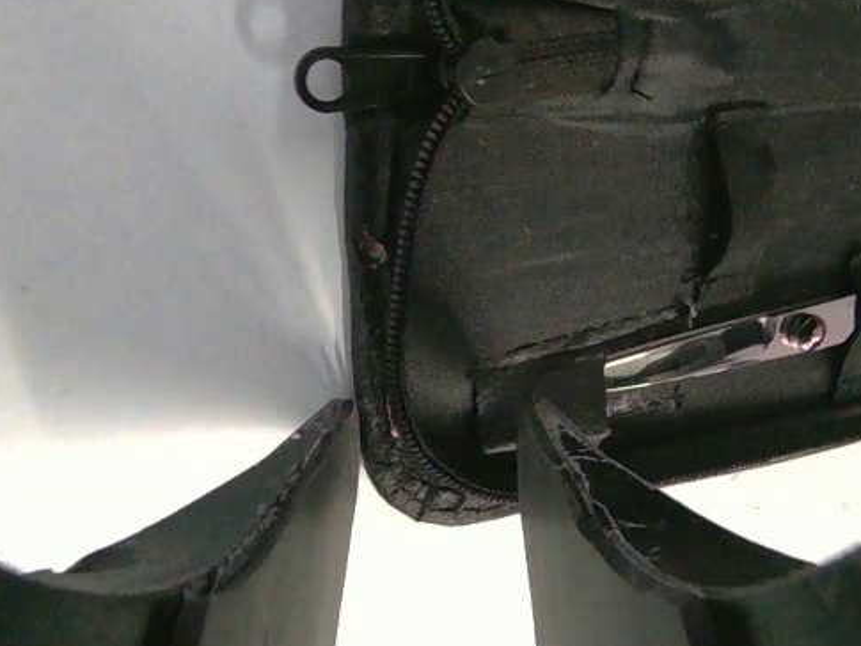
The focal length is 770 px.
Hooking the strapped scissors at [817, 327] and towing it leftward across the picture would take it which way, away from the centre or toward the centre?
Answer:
Toward the centre.
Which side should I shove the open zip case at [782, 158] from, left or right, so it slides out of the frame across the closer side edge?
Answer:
Left.
